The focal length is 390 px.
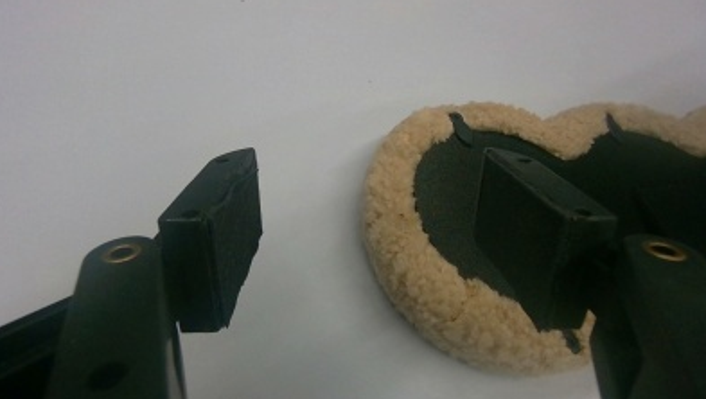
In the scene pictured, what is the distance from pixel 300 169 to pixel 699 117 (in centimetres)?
23.9

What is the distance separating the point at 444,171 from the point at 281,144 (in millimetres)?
83

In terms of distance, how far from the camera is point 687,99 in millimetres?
301

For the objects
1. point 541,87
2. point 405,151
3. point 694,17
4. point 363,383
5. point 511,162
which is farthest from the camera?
point 694,17

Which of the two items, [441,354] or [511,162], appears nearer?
[511,162]

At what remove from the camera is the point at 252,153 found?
0.10m

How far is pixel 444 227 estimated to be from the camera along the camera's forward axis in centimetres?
16.7

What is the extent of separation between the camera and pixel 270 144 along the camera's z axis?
7.81 inches

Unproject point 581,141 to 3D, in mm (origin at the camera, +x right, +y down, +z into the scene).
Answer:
(120, -31, 206)

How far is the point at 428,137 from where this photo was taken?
0.19 m

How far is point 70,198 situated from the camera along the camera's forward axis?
0.16m

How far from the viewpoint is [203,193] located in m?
0.08

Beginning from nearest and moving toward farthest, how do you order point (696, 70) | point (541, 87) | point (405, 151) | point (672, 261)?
point (672, 261)
point (405, 151)
point (541, 87)
point (696, 70)

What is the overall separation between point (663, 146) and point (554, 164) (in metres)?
0.07

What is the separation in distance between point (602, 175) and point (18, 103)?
290mm

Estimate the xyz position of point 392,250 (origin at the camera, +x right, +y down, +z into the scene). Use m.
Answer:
(0.016, 0.021, 0.160)

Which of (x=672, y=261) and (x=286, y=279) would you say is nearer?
(x=672, y=261)

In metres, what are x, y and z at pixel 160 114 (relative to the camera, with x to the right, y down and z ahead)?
(-0.099, -0.044, 0.196)

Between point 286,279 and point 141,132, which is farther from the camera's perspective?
point 141,132

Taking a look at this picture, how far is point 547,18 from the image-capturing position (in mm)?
339

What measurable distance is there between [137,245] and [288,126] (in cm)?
14.2

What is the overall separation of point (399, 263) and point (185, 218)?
0.331ft

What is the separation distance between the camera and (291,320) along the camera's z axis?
0.15 meters
